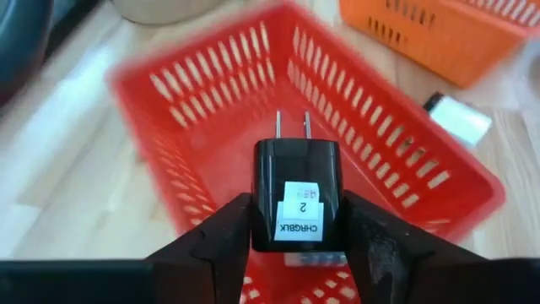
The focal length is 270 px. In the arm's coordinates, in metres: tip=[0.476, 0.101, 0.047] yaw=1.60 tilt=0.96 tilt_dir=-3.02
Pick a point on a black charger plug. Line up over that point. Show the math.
Black charger plug: at (297, 164)
Going straight down, the gripper lands at: (297, 202)
Gap right in the picture ≈ 0.001 m
Gap up in the picture ≈ 0.004 m
Picture right, in the arm's axes = (cos(yaw), sin(yaw)) = (cos(1.60), sin(1.60)) = (-0.029, 1.000)
Picture up, in the arm's axes = (-sin(yaw), cos(yaw)) = (-1.000, -0.029)
Move = gap right * picture right + gap up * picture up = 0.001 * (-0.029, 1.000) + 0.004 * (-1.000, -0.029) = (-0.004, 0.001) m
Goal = tip + move = (0.476, 0.101) + (-0.004, 0.001) = (0.472, 0.102) m
Length of the move = sqrt((-0.004)^2 + 0.001^2) = 0.004 m
Lined up already (within 0.02 m)? 0.004 < 0.02, so yes
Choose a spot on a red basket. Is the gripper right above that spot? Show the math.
Red basket: at (203, 94)
Going straight down, the gripper lands at: (297, 202)
Gap right in the picture ≈ -0.058 m
Gap up in the picture ≈ 0.088 m
Picture right, in the arm's axes = (cos(yaw), sin(yaw)) = (cos(1.60), sin(1.60)) = (-0.029, 1.000)
Picture up, in the arm's axes = (-sin(yaw), cos(yaw)) = (-1.000, -0.029)
Move = gap right * picture right + gap up * picture up = -0.058 * (-0.029, 1.000) + 0.088 * (-1.000, -0.029) = (-0.086, -0.061) m
Goal = tip + move = (0.476, 0.101) + (-0.086, -0.061) = (0.390, 0.040) m
Length of the move = sqrt((-0.086)^2 + (-0.061)^2) = 0.105 m
Lined up (within 0.02 m)? 0.105 >= 0.02, so no
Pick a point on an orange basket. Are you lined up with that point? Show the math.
Orange basket: at (456, 35)
Going straight down, the gripper lands at: (297, 202)
Gap right in the picture ≈ 0.105 m
Gap up in the picture ≈ 0.113 m
Picture right, in the arm's axes = (cos(yaw), sin(yaw)) = (cos(1.60), sin(1.60)) = (-0.029, 1.000)
Picture up, in the arm's axes = (-sin(yaw), cos(yaw)) = (-1.000, -0.029)
Move = gap right * picture right + gap up * picture up = 0.105 * (-0.029, 1.000) + 0.113 * (-1.000, -0.029) = (-0.116, 0.102) m
Goal = tip + move = (0.476, 0.101) + (-0.116, 0.102) = (0.360, 0.203) m
Length of the move = sqrt((-0.116)^2 + 0.102^2) = 0.154 m
Lined up (within 0.02 m)? 0.154 >= 0.02, so no
